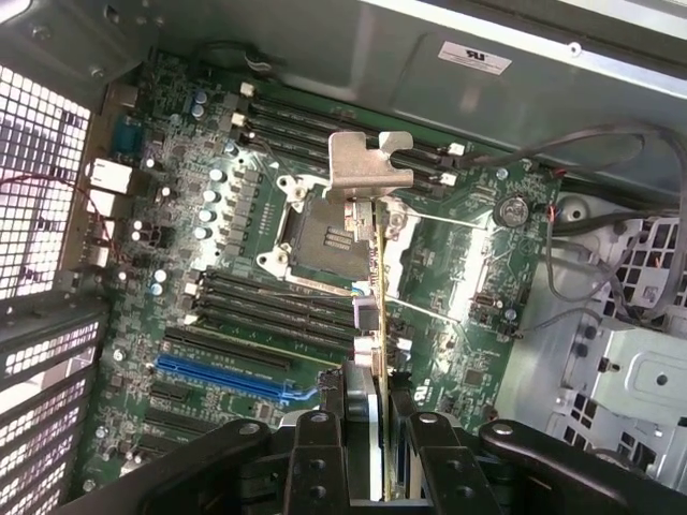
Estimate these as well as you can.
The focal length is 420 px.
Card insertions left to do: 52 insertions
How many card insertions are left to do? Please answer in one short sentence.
There are 52 insertions left to do.
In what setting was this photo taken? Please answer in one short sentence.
The photo shows the inside of an open metal computer case.
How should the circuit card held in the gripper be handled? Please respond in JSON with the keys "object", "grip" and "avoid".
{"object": "circuit card", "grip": "hold it gently by its edges or metal bracket", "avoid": "touching the contacts or pressing on the components"}
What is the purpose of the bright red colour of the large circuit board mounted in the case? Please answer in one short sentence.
The large circuit board in the case is green, not red.
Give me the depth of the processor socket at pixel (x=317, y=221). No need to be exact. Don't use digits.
Twelve inches
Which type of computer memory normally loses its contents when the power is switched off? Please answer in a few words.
Random-access memory (RAM)
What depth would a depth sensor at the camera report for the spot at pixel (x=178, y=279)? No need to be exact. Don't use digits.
Twelve inches
